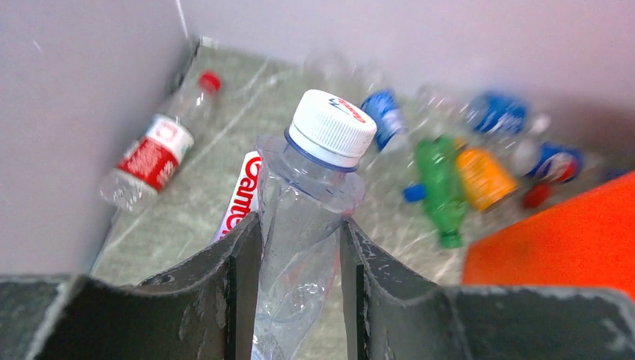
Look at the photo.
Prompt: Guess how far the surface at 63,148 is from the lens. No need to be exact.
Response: about 34 cm

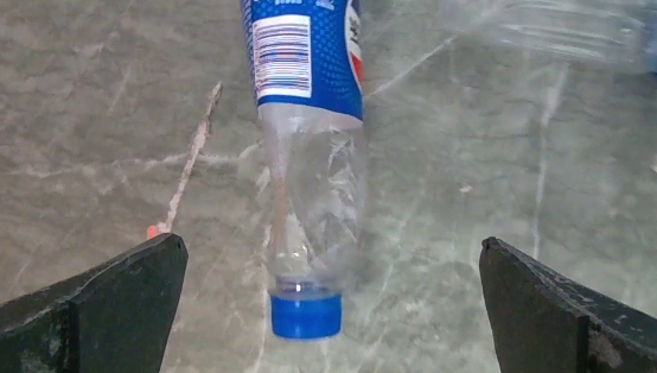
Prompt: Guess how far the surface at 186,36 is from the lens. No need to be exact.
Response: about 28 cm

